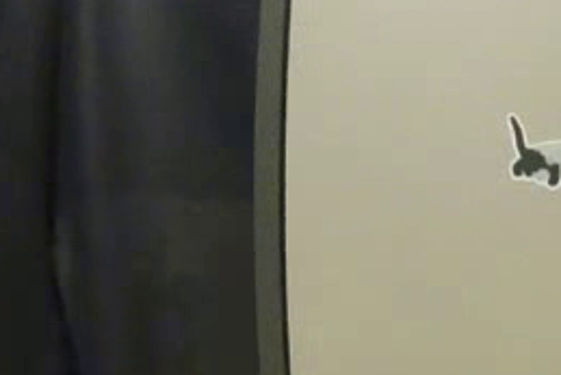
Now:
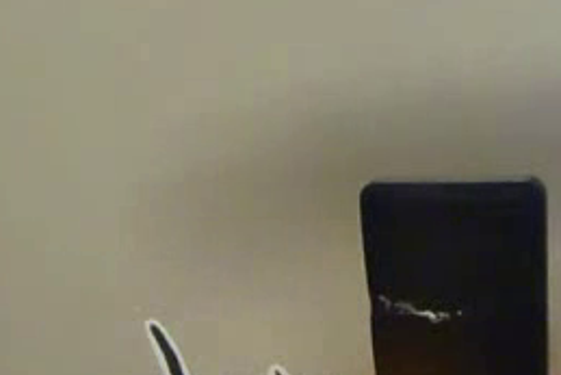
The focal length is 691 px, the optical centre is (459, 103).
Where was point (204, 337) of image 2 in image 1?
[535, 121]
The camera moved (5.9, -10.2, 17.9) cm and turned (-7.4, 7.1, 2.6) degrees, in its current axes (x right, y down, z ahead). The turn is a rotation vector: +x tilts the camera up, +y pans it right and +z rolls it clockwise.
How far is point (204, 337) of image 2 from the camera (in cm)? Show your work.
In image 1: (535, 121)
Lens distortion: too large to triangulate
Estimated depth: about 15.8 cm
